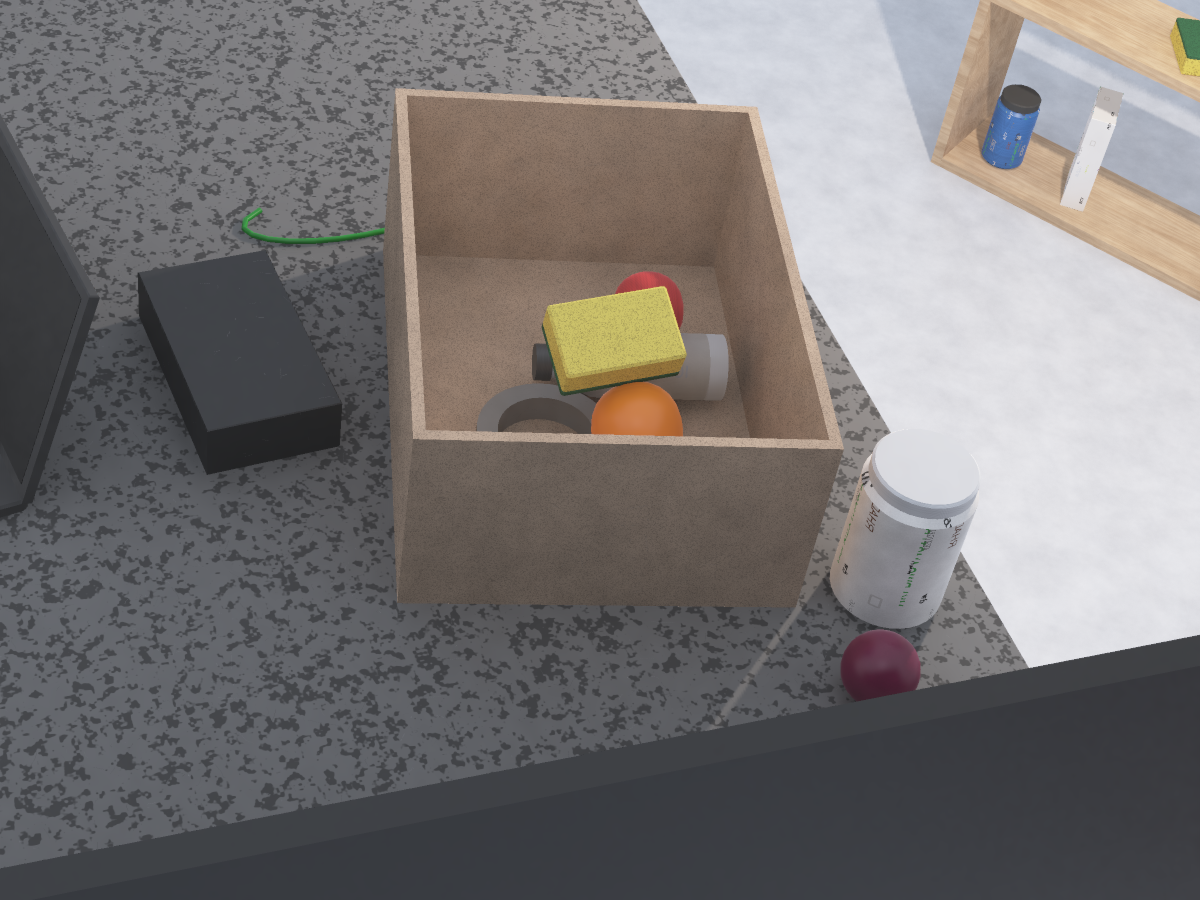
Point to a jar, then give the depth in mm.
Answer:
(905, 528), 1479 mm

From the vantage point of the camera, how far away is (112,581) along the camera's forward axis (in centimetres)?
149.4

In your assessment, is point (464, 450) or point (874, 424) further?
point (874, 424)

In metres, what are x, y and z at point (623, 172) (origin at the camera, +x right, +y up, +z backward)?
(0.020, 0.234, -1.747)

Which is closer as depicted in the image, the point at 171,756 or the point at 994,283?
the point at 171,756

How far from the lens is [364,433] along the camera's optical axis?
163.3cm

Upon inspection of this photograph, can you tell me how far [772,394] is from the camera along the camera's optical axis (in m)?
1.61

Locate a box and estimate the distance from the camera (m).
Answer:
(238, 361), 1.602 m

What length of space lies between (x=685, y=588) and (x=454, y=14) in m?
0.78

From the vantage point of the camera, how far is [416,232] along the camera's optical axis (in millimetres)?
1771

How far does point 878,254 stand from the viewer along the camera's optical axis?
10.447 ft

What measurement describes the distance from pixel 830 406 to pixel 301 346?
42.8cm

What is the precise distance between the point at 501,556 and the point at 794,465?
0.22 m

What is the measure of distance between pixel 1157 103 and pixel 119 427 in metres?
2.46

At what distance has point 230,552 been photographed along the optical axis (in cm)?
152.8

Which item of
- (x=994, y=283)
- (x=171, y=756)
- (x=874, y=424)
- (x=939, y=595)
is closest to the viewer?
(x=171, y=756)

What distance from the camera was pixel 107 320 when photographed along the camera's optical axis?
5.528 ft

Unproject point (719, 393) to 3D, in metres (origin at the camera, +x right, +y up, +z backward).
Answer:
(0.097, 0.046, -1.682)

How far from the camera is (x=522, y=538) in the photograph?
1.48m
